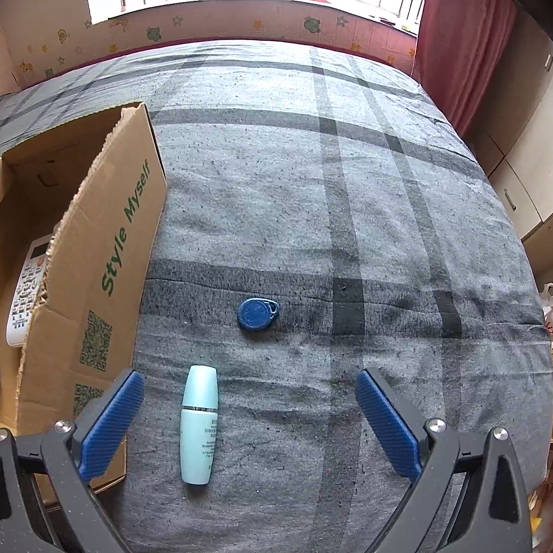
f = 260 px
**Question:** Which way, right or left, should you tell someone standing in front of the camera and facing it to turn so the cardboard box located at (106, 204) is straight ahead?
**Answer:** Right

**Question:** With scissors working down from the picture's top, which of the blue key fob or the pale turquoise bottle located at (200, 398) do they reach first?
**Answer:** The blue key fob

